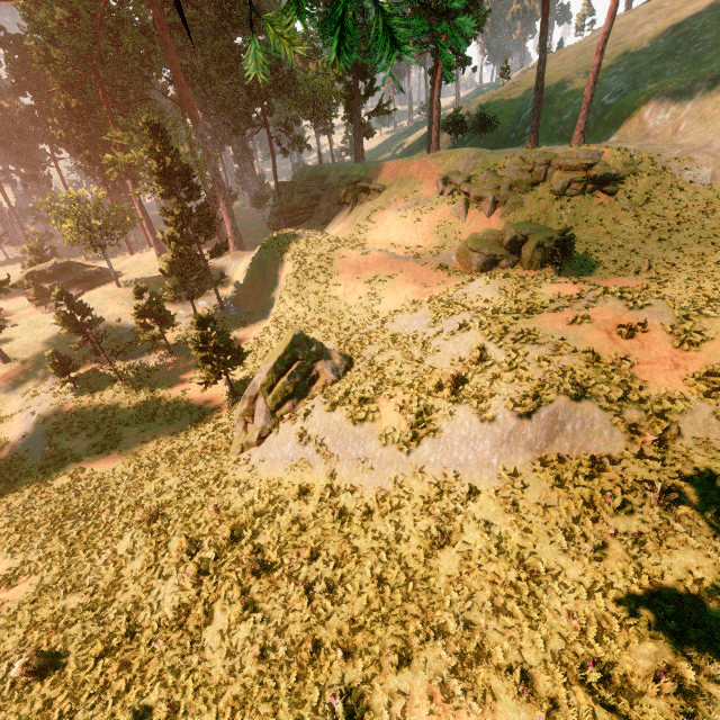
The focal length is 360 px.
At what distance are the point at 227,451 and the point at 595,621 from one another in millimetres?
14691

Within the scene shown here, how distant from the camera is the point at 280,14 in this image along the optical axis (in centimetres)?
137

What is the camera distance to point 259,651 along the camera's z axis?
26.9 ft

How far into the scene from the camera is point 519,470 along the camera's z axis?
33.2ft

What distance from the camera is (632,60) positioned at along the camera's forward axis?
39844mm

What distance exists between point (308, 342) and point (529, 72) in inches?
2880

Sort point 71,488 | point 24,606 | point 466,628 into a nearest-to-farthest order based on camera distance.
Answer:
point 466,628
point 24,606
point 71,488

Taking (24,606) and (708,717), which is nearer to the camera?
(708,717)

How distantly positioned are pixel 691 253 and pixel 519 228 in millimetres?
10743

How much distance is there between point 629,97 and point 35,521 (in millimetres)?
56640

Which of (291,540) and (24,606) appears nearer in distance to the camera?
(291,540)

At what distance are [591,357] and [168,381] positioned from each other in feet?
85.9

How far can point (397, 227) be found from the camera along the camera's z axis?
3472 cm

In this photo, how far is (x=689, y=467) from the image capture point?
8680mm

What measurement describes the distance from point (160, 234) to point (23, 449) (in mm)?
18161

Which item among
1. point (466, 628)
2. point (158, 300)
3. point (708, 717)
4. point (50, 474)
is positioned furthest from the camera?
point (158, 300)

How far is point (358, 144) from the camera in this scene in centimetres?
4875

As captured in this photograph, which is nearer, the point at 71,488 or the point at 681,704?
the point at 681,704

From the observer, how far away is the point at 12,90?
2168 inches

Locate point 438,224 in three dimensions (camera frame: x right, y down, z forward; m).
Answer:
(7.26, -12.58, 33.41)

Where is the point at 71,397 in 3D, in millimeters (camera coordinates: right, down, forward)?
(-21266, 2777, 26531)

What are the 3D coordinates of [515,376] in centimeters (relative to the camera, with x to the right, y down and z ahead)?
(532, 56, 1230)

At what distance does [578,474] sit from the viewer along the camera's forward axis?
945 centimetres
